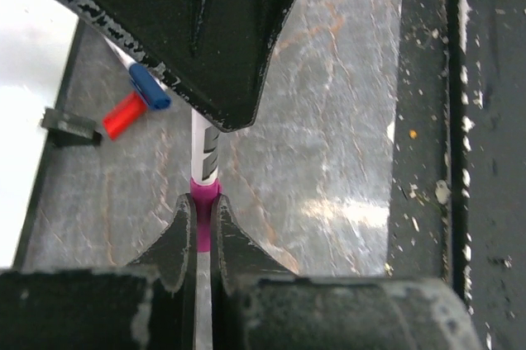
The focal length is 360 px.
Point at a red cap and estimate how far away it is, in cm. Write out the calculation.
Location: (131, 108)
Edges: (106, 131), (142, 98)
Size in the image = sqrt((142 - 106)^2 + (131 - 98)^2) = 49 px
Real size ≈ 3.2 cm
Depth = focal length * real size / size in the image = 360 * 3.2 / 49 = 23.5 cm
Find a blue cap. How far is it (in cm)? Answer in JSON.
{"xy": [158, 101], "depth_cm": 22.3}
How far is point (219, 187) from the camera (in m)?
0.14
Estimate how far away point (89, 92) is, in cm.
26.2
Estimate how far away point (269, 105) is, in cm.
23.4
